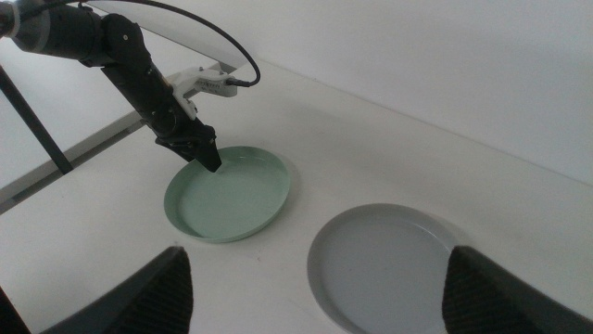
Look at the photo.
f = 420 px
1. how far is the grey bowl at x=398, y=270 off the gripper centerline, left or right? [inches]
About 4.5 in to the right, I think.
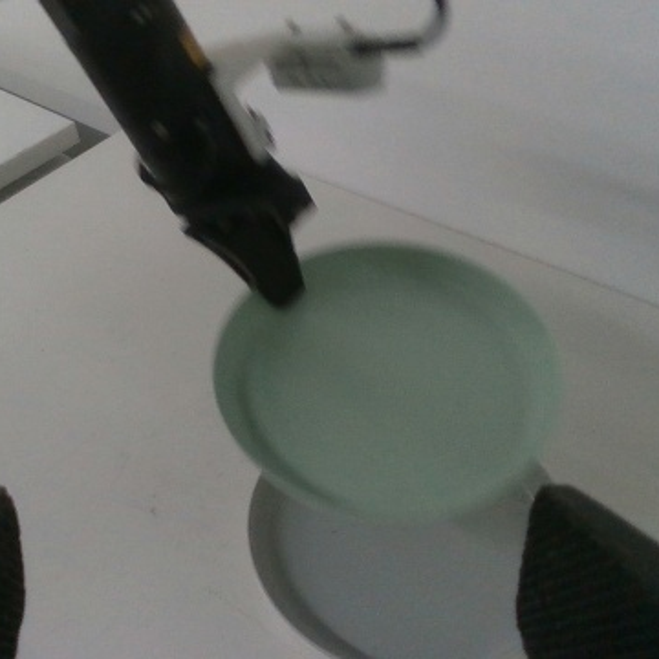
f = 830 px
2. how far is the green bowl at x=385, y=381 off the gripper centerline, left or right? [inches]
About 3.0 in to the right, I think.
